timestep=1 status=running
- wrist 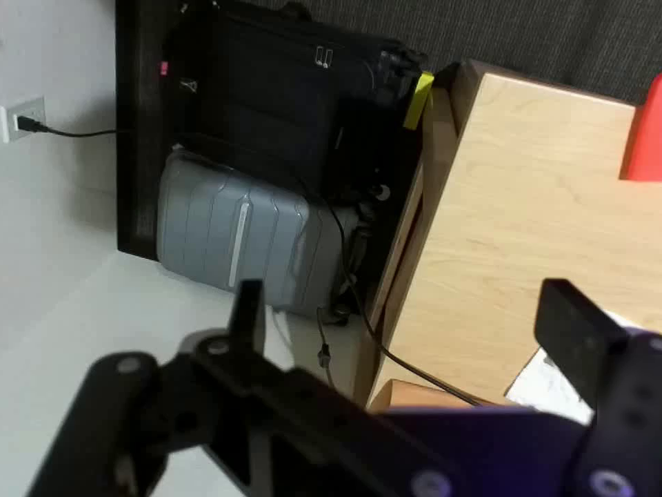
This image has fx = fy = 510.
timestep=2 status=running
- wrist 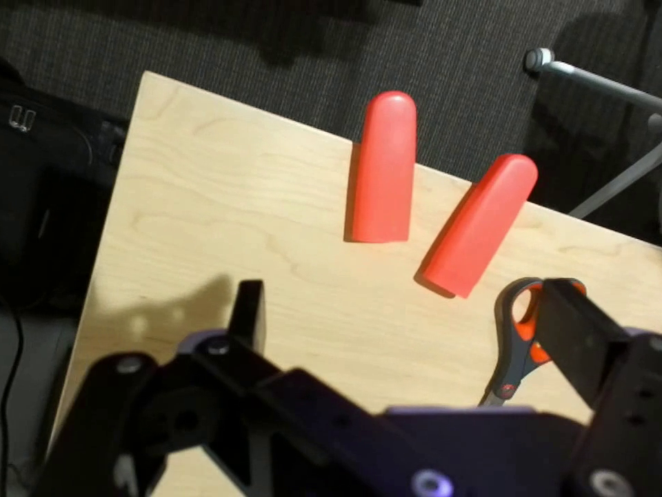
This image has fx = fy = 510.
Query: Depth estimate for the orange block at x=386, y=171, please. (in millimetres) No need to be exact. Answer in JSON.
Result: {"answer_mm": 366}
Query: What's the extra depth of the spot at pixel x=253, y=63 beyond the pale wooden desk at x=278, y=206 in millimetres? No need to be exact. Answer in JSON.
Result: {"answer_mm": 729}
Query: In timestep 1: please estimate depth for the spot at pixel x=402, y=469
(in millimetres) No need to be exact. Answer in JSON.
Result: {"answer_mm": 72}
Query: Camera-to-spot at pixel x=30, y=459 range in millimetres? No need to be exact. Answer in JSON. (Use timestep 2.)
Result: {"answer_mm": 946}
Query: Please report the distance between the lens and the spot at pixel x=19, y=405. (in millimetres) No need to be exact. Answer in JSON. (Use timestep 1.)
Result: {"answer_mm": 939}
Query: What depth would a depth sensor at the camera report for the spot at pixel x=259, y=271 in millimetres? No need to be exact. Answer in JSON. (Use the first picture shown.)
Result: {"answer_mm": 1328}
